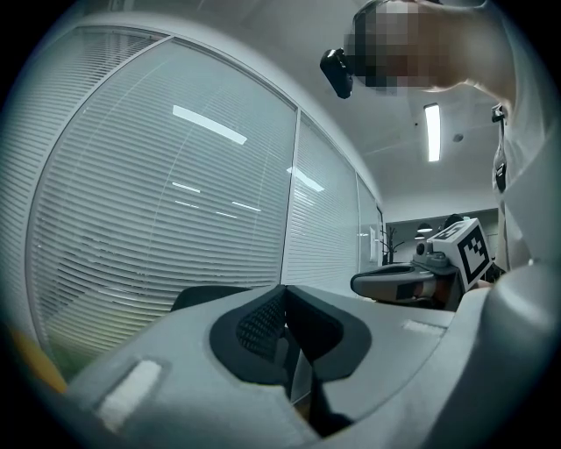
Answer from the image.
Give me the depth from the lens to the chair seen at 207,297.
32.2 centimetres
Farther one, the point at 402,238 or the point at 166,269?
The point at 402,238
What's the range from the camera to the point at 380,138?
174.5 centimetres
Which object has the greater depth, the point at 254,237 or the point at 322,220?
The point at 322,220
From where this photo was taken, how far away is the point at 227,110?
50.6 centimetres
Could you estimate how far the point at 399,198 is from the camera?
248.3 centimetres
